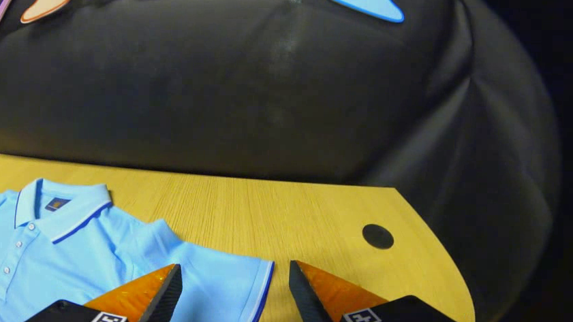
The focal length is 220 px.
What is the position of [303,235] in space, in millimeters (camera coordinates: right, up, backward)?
(26, -109, -267)

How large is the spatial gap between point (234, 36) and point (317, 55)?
117 mm

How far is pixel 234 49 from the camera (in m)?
0.24

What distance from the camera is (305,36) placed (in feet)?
0.84

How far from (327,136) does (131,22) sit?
0.36 m

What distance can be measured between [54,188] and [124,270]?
225mm

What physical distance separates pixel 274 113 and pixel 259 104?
0.087 feet

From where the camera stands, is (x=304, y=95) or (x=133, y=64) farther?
(x=304, y=95)

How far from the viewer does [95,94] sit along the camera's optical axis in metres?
0.21

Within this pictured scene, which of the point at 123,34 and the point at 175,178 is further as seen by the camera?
the point at 175,178

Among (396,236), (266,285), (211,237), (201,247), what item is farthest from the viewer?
(396,236)

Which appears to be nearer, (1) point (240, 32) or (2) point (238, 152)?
(1) point (240, 32)

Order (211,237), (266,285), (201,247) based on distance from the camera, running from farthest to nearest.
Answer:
(211,237) → (201,247) → (266,285)

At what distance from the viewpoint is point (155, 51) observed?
211 millimetres

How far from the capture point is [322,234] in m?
0.28

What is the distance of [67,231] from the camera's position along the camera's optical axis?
141 mm

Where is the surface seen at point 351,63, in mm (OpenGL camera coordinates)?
(108, 168, -296)

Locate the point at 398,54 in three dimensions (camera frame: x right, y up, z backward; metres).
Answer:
(0.215, 0.212, -0.308)

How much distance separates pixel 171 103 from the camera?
0.859 feet

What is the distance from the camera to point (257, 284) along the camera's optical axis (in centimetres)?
17.7

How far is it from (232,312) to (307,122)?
300 millimetres

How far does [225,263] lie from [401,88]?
0.42 m

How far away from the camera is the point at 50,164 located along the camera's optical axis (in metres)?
0.23
